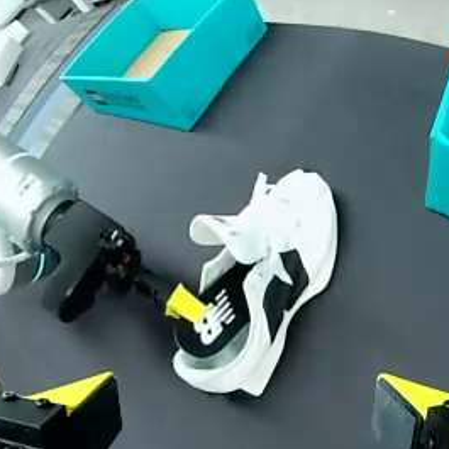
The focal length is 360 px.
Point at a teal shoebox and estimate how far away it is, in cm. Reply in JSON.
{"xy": [141, 58], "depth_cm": 81.2}
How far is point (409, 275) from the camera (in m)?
0.392
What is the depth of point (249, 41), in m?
0.632
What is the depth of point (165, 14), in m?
0.745
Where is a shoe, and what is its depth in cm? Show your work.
Pixel: (273, 265)
Edges: (242, 390), (270, 185)
Span in the image = √((270 - 242)² + (390 - 185)²) = 207 px
Physical span ≈ 23.0 cm
Depth = focal length × physical span / span in the image = 360 × 23.0 / 207 = 40.0 cm
